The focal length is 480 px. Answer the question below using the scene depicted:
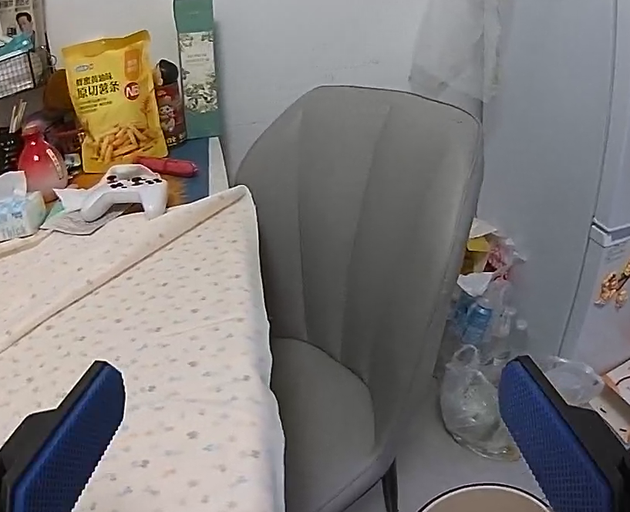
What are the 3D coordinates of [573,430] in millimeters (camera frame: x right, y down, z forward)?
(50, 35, 79)

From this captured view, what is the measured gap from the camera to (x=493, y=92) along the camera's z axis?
113.4 cm

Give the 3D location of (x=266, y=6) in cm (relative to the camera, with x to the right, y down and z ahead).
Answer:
(-11.8, -60.6, 103.8)

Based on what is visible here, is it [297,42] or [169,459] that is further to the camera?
[297,42]

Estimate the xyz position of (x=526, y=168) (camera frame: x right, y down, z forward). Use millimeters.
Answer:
(544, -218, 1119)

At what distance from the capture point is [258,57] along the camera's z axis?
1.09 meters

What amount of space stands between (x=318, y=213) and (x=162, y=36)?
629 mm

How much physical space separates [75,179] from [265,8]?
603 mm

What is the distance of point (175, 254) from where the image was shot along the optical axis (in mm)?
620

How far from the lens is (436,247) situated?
0.56 meters

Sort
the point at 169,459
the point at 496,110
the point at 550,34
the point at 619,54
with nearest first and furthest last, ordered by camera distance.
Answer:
1. the point at 169,459
2. the point at 619,54
3. the point at 550,34
4. the point at 496,110

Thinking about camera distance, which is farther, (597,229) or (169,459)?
(597,229)

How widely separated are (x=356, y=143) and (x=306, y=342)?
0.39 meters

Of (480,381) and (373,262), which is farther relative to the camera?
(480,381)

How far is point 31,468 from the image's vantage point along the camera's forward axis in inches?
2.64

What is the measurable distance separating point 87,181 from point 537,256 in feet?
3.59

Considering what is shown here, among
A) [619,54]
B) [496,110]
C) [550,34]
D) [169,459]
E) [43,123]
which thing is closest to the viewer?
[169,459]

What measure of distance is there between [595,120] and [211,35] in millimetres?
870

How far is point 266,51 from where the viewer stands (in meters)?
1.09

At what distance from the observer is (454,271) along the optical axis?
0.55 metres

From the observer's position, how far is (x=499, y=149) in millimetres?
1216

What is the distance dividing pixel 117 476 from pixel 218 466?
3.26 inches

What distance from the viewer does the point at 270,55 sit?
1098 millimetres
